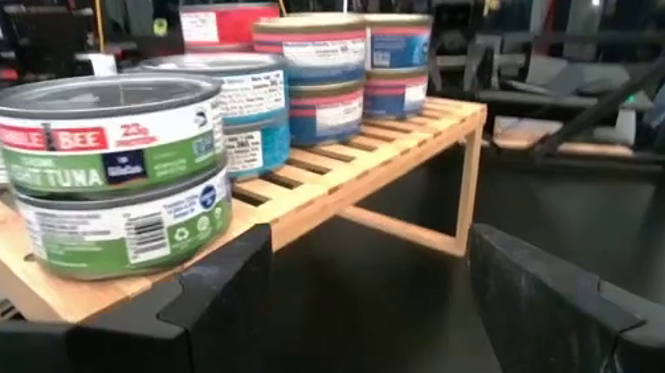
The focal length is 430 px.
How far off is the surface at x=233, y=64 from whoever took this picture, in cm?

23.6 cm

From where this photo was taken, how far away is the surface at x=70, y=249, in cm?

14.8 cm

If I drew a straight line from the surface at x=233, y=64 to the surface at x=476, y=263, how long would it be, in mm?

183 mm

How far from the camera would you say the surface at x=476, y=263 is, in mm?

101 mm

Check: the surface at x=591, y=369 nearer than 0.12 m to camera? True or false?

true

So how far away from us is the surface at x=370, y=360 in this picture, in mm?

340 mm

